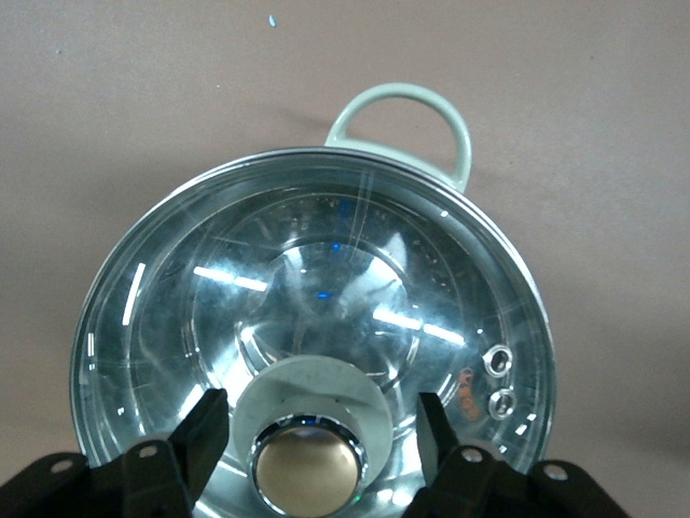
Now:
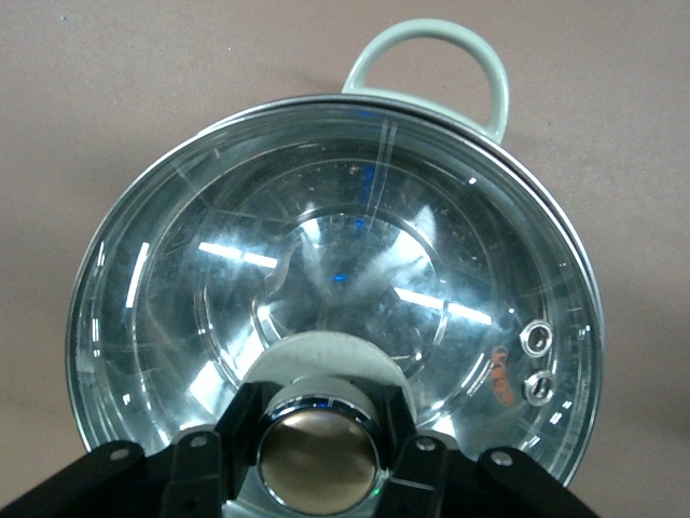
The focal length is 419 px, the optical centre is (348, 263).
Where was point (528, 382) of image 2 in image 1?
[492, 399]
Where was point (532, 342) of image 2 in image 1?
[494, 364]
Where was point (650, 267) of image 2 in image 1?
[601, 292]
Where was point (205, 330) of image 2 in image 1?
[193, 349]
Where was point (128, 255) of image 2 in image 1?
[129, 281]
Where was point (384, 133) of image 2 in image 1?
[363, 178]
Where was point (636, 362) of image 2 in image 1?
[590, 378]
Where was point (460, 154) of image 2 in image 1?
[431, 197]
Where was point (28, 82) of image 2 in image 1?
[21, 110]
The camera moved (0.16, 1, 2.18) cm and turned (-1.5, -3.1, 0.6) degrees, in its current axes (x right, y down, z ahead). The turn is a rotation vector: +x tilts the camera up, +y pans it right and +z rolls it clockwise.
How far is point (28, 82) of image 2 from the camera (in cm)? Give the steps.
Same point in image 1: (21, 110)
Lens distortion: small
With the camera's turn undone = (21, 110) rotated by (1.5, 3.1, -0.6) degrees = (52, 107)
Parallax in y = 107 - 82 = 25 px
Pixels from centre = 107 - 263 = -156 px
Depth = (focal length * move down - pixels from centre * move ahead) / parallax = (419 * 1 - (-156) * 2.18) / 25 = (419 - (-340.08)) / 25 = 759.08 / 25 = 30.4 cm
